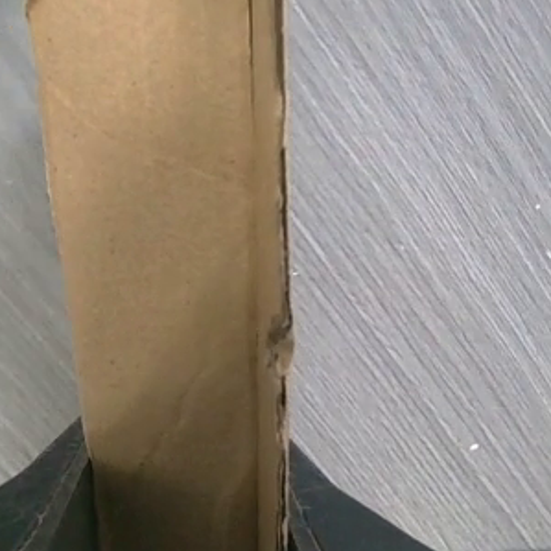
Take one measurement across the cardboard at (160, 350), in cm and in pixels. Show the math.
Real size ≈ 3.1 cm
Endpoints: (73, 353), (289, 347)
Apparent size = √((289 − 73)² + (353 − 347)²) = 216 px
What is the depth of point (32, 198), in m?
0.25
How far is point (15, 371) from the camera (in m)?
0.25
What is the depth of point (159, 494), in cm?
11.2
